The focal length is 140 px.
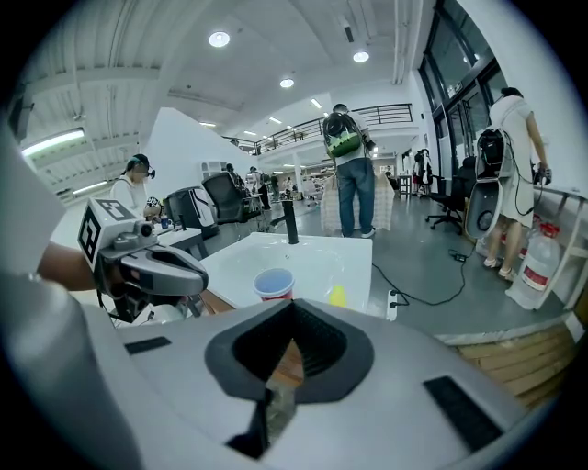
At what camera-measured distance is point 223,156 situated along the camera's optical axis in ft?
13.300

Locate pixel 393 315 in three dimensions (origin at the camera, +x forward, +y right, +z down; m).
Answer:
(0.596, 0.554, 0.464)

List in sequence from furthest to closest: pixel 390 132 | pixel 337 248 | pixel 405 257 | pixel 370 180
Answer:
pixel 390 132, pixel 370 180, pixel 405 257, pixel 337 248

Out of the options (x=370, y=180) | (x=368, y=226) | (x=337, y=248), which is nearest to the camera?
(x=337, y=248)

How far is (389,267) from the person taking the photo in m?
1.011

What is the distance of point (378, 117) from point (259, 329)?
21.968ft

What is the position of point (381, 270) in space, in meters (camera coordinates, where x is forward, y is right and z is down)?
(1.004, 0.725, 0.320)

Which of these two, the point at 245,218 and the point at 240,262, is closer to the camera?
the point at 240,262

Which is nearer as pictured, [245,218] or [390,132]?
[245,218]

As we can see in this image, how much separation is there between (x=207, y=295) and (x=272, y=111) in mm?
6875

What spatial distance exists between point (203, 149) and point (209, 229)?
9.088 ft

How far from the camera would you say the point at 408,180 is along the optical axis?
12.140 feet

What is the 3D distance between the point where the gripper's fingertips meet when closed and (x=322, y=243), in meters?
0.437

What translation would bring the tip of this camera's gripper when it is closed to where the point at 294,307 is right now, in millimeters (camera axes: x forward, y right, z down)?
(-8, 8, 6)

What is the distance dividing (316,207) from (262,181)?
182.8cm

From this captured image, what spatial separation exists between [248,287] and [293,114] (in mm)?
6848

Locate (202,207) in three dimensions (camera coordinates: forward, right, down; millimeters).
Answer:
(2481, -1829, -494)

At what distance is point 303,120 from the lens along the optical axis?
5047mm

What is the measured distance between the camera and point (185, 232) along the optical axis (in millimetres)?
1178

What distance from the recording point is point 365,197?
1.354m

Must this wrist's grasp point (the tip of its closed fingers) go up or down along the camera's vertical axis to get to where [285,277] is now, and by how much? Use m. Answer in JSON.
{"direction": "down", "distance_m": 0.028}

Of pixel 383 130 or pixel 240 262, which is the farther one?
pixel 383 130

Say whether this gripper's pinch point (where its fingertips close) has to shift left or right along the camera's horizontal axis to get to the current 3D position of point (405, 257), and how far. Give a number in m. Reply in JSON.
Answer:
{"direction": "right", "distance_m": 1.057}

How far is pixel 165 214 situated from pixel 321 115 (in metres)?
6.427

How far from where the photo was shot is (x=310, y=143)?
515.6 cm

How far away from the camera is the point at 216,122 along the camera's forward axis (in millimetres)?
4356

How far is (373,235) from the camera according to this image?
1.666 metres
